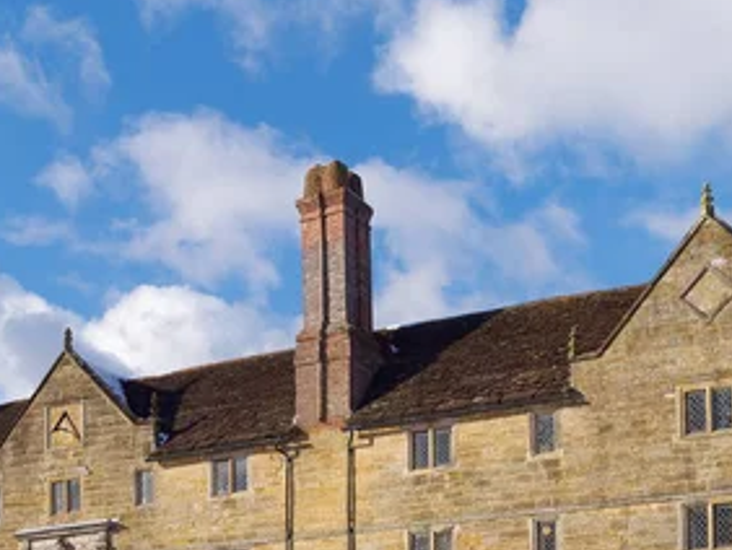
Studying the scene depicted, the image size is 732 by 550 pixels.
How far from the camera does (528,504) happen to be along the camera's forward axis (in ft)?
114

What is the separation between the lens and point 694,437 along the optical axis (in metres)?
33.7

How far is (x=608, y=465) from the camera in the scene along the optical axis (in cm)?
3434

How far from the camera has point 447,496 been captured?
35.8m

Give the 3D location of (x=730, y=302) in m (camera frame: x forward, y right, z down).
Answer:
(33.83, 7.46, 0.59)

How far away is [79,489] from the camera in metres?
40.6

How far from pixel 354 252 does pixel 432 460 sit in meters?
5.53

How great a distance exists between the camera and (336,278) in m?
38.3

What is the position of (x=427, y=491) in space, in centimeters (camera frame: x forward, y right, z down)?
(3612, 137, 488)

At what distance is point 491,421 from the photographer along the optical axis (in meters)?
35.8

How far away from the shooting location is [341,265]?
3825 centimetres

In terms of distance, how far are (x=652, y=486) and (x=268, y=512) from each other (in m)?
9.22

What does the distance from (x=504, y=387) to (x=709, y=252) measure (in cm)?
529

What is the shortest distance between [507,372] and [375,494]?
4.10 meters

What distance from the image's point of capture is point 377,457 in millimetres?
36978

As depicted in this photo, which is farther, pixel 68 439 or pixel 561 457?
pixel 68 439

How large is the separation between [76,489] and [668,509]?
50.4 ft

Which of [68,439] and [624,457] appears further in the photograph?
[68,439]

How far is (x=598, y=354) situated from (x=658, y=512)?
361 centimetres

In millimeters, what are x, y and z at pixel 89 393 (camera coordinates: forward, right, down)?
(41044, -7142, 3045)

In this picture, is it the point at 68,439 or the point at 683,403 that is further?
the point at 68,439
